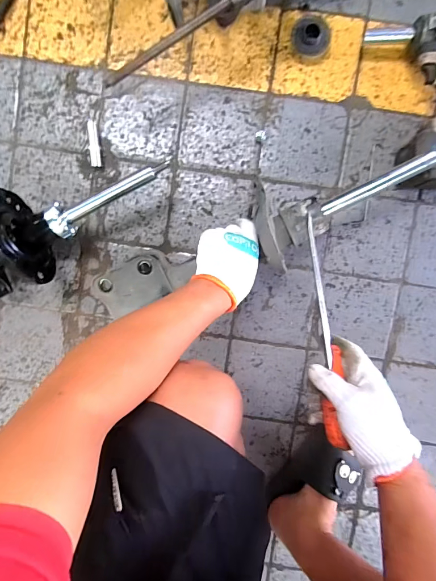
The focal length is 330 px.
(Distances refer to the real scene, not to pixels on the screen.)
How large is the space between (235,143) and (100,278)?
0.35m

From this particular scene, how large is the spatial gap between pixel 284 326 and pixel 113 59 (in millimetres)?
597

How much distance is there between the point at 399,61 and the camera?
1.999 feet

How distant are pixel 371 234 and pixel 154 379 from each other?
0.50m

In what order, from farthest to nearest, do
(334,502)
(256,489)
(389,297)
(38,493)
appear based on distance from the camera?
(389,297)
(334,502)
(256,489)
(38,493)

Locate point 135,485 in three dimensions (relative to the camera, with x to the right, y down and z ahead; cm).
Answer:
(-8.3, 19.5, 32.7)

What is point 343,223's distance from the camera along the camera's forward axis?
0.62 meters

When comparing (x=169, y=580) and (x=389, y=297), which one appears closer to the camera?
(x=169, y=580)

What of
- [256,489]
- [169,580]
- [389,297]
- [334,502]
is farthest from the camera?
[389,297]

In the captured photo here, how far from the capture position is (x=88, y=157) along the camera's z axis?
2.012 feet

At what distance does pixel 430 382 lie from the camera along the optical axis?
64.0 centimetres

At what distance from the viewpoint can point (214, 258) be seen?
0.47 m

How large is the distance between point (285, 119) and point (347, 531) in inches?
31.96

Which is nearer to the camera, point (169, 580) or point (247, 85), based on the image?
point (169, 580)

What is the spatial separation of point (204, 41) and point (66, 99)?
11.00 inches

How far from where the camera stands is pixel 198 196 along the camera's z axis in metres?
0.62

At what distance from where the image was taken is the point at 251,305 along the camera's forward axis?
2.087 feet

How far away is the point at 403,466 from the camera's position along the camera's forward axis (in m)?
0.31

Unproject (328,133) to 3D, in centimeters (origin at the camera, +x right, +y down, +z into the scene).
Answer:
(20.8, -29.6, 61.4)

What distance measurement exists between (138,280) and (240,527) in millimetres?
382

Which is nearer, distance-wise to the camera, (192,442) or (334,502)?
(192,442)

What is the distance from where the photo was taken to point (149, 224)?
630 millimetres

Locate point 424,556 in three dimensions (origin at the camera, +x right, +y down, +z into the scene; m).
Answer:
(0.176, 0.227, 0.278)
